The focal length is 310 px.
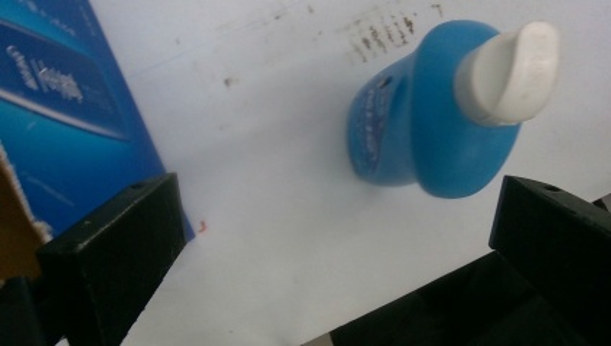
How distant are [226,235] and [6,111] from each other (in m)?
0.189

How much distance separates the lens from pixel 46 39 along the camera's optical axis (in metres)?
0.184

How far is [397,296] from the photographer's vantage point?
1.008ft

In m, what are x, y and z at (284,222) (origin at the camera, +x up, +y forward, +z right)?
(-0.047, 0.296, -0.020)

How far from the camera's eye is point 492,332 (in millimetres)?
412

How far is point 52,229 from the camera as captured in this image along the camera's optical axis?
0.435 feet

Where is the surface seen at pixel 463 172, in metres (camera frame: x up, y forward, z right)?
(0.000, 0.143, 0.072)

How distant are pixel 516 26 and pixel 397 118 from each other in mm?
239

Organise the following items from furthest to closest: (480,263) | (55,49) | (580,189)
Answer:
(480,263) > (580,189) > (55,49)

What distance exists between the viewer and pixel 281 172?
29.5cm

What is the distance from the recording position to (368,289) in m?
0.305

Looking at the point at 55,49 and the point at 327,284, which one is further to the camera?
the point at 327,284

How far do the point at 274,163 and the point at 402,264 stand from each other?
15.9 cm

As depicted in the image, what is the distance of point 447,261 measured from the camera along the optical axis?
1.015 feet

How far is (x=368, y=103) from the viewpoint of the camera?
22.7 centimetres

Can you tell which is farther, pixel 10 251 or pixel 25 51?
pixel 10 251

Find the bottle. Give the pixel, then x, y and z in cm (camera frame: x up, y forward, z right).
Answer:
(417,130), at (2.0, 14.5, 5.2)

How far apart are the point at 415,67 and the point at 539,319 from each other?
419mm
